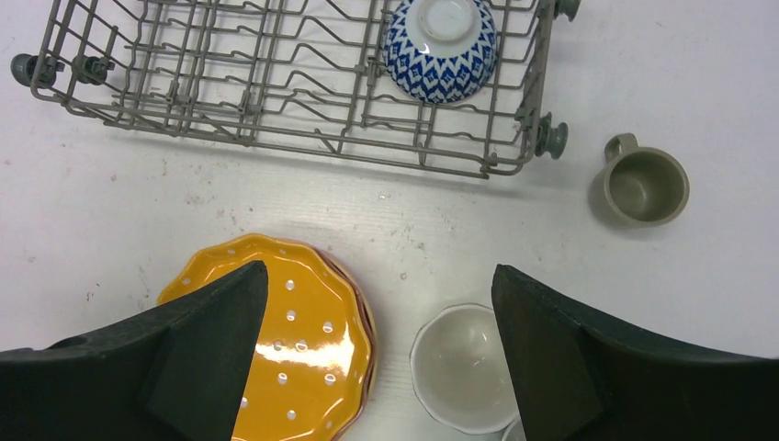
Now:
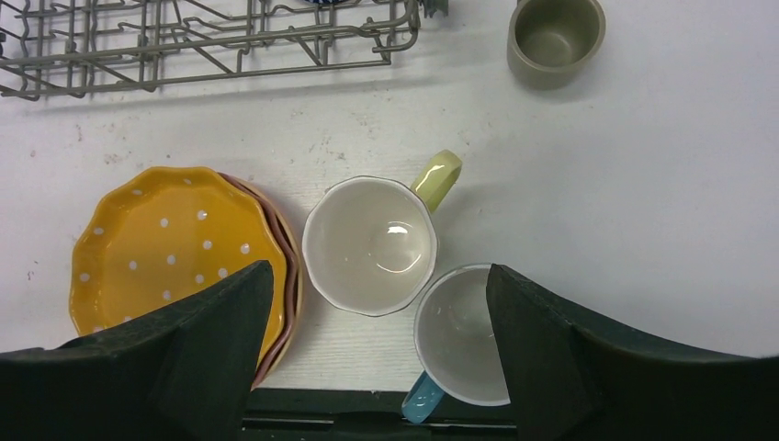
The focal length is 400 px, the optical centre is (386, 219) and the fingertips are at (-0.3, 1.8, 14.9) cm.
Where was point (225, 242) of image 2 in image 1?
[309, 316]
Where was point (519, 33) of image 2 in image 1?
[612, 177]
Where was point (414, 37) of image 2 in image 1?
[519, 168]
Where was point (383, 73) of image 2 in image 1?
[474, 179]
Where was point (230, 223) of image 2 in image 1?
[316, 299]
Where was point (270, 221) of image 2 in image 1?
[357, 306]
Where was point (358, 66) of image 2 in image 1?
[455, 173]
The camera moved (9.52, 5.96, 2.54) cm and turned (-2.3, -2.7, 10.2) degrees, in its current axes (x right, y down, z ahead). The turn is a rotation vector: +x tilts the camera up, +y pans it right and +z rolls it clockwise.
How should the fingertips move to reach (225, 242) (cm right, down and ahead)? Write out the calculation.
In image 1: (309, 316)
Lens distortion: small
Without the rotation = (309, 316) rotated by (2.3, 2.7, -10.2) degrees = (346, 309)
Parallax in x = 346 - 225 = 121 px
Pixels from centre = 346 - 386 = -40 px
Depth = (focal length * move right - pixels from centre * move ahead) / parallax = (400 * 9.52 - (-40) * 2.54) / 121 = (3808 - (-101.6)) / 121 = 3909.6 / 121 = 32.3 cm
Right of the camera = (x - centre x) * depth / focal length = (225 - 386) * 32.3 / 400 = -13.0 cm
Down from the camera = (y - centre y) * depth / focal length = (242 - 219) * 32.3 / 400 = 1.9 cm
From the fingertips = (right, down, depth) - fingertips = (-13.0, 1.9, 32.3) - (-0.3, 1.8, 14.9) = (-12.7, 0.1, 17.4) cm
Between the fingers? no
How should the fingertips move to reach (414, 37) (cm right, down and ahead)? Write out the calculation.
In image 1: (519, 168)
Lens distortion: small
Without the rotation = (519, 168) rotated by (2.3, 2.7, -10.2) degrees = (528, 126)
Parallax in x = 528 - 414 = 114 px
Pixels from centre = 528 - 386 = 142 px
Depth = (focal length * move right - pixels from centre * move ahead) / parallax = (400 * 9.52 - 142 * 2.54) / 114 = (3808 - 360.68) / 114 = 3447.32 / 114 = 30.2 cm
Right of the camera = (x - centre x) * depth / focal length = (414 - 386) * 30.2 / 400 = 2.1 cm
Down from the camera = (y - centre y) * depth / focal length = (37 - 219) * 30.2 / 400 = -13.7 cm
From the fingertips = (right, down, depth) - fingertips = (2.1, -13.7, 30.2) - (-0.3, 1.8, 14.9) = (2.4, -15.5, 15.3) cm
Between the fingers? no
